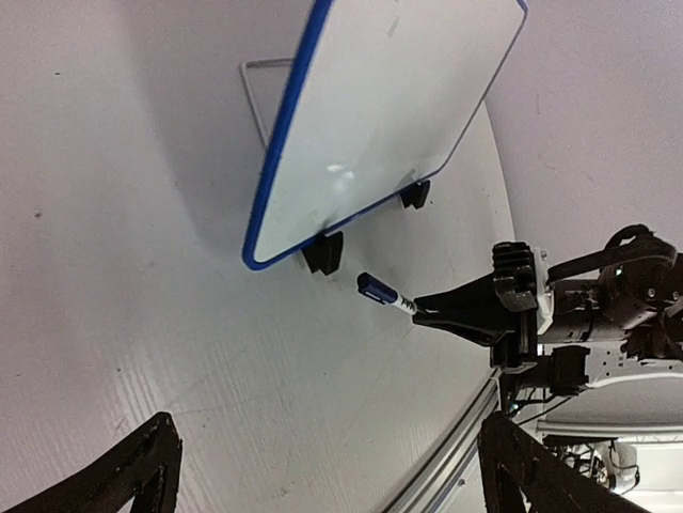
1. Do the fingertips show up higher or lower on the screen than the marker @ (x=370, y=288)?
Lower
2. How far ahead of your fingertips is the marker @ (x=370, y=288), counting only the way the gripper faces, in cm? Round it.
17 cm
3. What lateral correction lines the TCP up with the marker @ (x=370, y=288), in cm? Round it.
Right: 3 cm
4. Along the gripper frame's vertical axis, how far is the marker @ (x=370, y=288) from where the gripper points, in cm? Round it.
Down: 5 cm
